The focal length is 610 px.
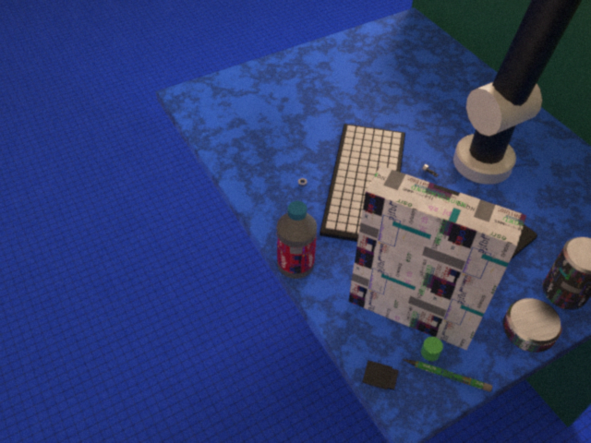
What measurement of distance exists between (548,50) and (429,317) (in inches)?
18.23

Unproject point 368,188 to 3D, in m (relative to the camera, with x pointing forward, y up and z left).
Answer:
(0.815, 0.044, -0.098)

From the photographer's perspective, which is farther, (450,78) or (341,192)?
(450,78)

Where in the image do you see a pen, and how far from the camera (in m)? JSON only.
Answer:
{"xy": [451, 375], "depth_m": 0.928}

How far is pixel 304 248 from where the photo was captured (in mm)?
987

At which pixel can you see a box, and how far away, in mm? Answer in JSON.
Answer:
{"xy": [430, 255], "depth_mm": 843}

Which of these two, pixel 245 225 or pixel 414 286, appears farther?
pixel 245 225

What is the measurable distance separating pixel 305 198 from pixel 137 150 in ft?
4.638

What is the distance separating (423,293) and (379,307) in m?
0.101

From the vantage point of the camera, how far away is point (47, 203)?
222.1 centimetres

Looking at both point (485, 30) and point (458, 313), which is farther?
point (485, 30)

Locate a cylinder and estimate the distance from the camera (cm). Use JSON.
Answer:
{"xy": [431, 349], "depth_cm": 93.8}

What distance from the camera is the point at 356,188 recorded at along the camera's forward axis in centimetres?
116.3

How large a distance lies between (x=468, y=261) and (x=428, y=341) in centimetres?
18.6

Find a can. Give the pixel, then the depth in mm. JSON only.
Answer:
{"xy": [532, 325], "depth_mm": 957}

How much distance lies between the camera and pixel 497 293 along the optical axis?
1.035 m

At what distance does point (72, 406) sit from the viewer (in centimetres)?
173.4

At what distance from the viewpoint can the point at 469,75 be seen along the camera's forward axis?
1.424m

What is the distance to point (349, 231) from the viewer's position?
109.6cm

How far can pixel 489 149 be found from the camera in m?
1.159

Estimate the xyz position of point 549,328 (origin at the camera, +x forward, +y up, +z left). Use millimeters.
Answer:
(954, -166, -397)
